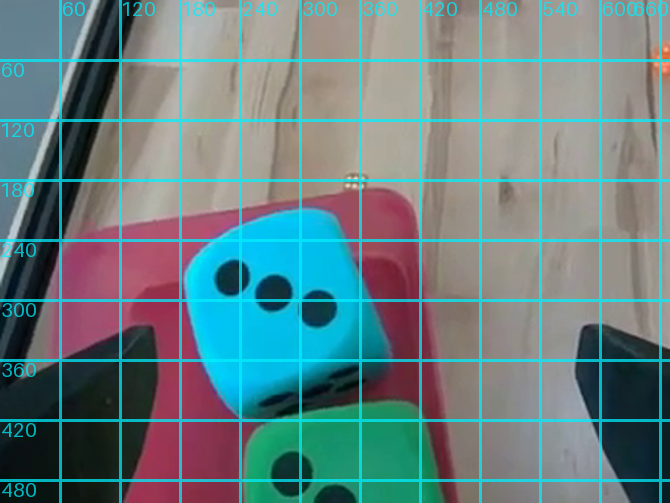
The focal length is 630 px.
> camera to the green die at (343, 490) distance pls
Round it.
0.24m from the camera.
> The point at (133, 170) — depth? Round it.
Approximately 0.41m.
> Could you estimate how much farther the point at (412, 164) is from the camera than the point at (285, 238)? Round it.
0.10m.
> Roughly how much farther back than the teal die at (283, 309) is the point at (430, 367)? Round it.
0.05m, approximately.
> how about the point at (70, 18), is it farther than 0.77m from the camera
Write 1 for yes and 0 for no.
1
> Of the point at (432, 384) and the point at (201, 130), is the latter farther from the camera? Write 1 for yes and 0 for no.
1
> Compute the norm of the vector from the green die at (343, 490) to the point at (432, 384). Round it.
That's roughly 0.09m.
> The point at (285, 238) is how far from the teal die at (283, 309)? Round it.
0.03m
